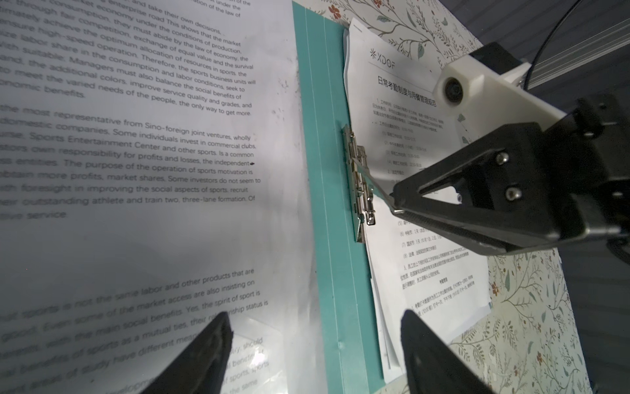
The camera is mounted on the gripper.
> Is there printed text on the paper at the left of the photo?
Yes, there is.
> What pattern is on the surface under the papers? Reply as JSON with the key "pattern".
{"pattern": "floral, with thin branches and leaves"}
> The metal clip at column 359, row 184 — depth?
19.6 centimeters
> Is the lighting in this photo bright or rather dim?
Rather dim
